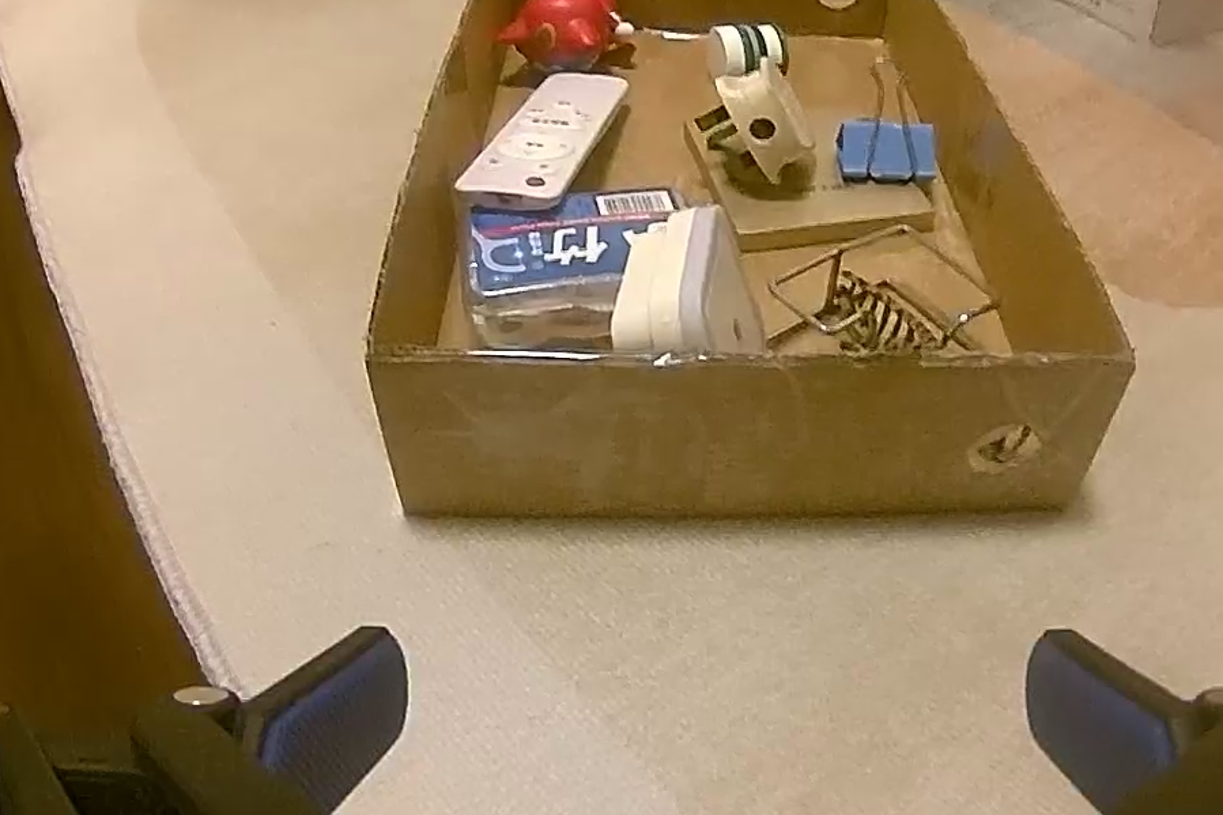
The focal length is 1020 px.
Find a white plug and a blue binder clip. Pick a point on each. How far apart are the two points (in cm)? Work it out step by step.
White plug: pixel (684, 291), depth ~ 27.6 cm
Blue binder clip: pixel (883, 151), depth ~ 41.4 cm
Gap across the image ~ 10.7 cm
Depth gap = 41.4 - 27.6 = 13.8 cm
Straight-line distance = sqrt(gap across the image**2 + depth gap**2) = sqrt(10.7**2 + 13.8**2) = 17.5 cm
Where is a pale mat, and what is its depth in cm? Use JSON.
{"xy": [718, 619], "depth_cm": 27.9}
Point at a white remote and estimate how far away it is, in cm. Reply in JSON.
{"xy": [542, 136], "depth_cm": 38.3}
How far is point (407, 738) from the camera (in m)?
0.25
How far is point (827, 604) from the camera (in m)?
0.28
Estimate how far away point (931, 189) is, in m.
0.43
